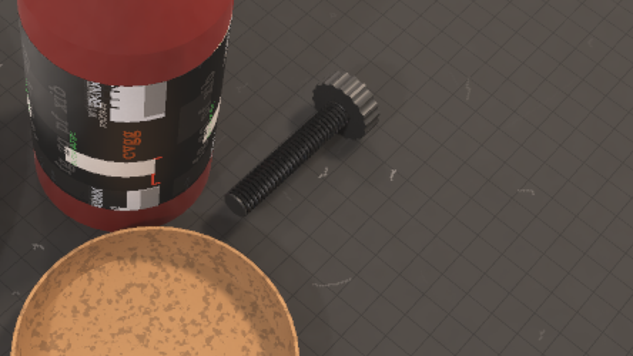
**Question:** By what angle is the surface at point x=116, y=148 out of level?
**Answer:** Roughly 90 deg.

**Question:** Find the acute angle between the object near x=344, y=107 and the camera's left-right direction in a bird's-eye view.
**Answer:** Roughly 49 deg.

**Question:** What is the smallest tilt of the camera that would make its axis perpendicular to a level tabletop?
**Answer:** Roughly 32 deg.

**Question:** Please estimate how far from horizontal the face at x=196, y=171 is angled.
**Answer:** Roughly 89 deg.

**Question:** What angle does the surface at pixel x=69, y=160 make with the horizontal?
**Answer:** Roughly 90 deg.

